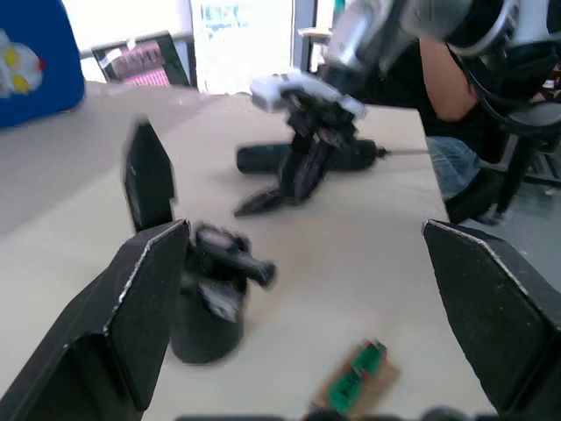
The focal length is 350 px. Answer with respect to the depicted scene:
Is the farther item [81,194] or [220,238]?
[81,194]

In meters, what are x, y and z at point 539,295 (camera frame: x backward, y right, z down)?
(-0.062, 0.047, 0.016)

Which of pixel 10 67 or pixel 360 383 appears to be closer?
pixel 360 383

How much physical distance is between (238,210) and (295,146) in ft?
0.275

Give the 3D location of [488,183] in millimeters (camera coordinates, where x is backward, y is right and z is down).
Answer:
(-948, 574, -68)

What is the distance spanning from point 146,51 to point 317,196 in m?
0.878

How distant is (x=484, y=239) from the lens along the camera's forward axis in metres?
0.077

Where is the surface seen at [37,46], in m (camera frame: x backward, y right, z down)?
(-0.530, -0.380, -0.252)

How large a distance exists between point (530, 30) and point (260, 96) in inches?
9.96

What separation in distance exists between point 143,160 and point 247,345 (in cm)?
12.9

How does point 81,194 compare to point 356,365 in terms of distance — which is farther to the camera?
point 81,194

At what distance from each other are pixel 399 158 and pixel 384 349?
12.45 inches

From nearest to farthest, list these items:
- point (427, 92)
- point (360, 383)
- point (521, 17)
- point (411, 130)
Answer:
1. point (360, 383)
2. point (521, 17)
3. point (411, 130)
4. point (427, 92)

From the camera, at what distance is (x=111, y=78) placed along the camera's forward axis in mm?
905

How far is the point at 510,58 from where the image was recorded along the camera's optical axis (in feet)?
1.059

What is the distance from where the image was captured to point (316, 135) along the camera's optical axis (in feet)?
1.061

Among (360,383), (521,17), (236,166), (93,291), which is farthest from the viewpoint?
(236,166)

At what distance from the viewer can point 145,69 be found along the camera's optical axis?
1.000 meters

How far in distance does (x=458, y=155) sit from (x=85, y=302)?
954mm

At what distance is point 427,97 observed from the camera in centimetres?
88.3

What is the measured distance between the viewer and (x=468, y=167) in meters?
0.888

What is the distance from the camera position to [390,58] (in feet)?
1.056

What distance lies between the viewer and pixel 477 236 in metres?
0.080
